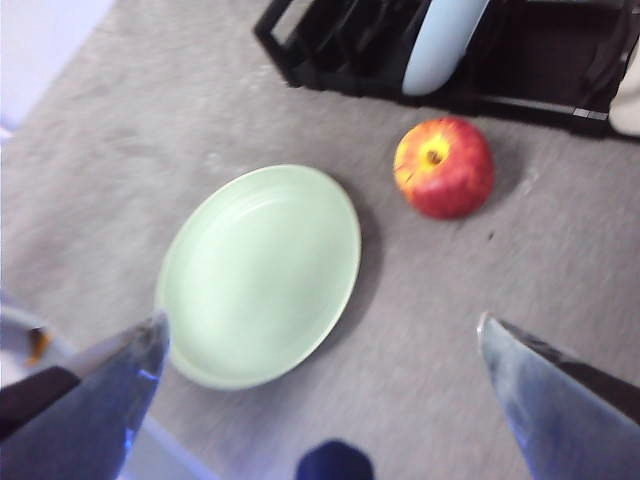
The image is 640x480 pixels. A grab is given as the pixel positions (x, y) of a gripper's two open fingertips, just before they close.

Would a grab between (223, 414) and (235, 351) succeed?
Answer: Yes

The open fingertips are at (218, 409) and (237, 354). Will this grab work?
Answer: Yes

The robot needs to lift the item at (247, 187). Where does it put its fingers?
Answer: [[230, 178], [242, 212]]

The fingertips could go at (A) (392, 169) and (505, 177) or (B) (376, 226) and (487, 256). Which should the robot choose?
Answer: A

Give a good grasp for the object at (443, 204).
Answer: [[388, 194], [506, 152]]

